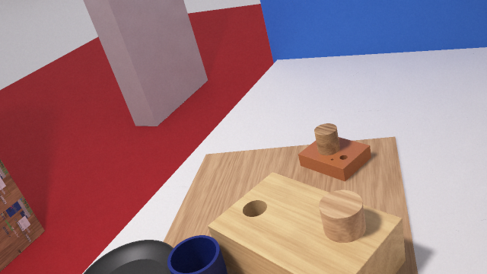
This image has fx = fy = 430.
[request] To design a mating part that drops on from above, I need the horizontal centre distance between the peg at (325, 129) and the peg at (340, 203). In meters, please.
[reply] 0.221 metres
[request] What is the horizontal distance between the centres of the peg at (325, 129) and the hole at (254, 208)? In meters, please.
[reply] 0.196 metres
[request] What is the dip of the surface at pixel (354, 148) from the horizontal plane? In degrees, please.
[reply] 0°
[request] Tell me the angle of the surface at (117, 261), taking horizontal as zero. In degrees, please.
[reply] 29°
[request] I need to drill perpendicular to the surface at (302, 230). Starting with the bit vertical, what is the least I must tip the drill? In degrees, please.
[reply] 0°
